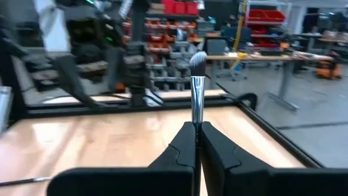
farther one between the silvery ferrule at 196,121 and the point at 344,14 - The point at 344,14
farther target (the point at 240,110, the point at 186,47) - The point at 186,47
closer to viewer the point at 175,18 vs the point at 227,77 - The point at 175,18
the point at 344,14 / the silvery ferrule at 196,121 distance - 20 ft
the point at 159,14 to the point at 218,23 straight line - 9 ft
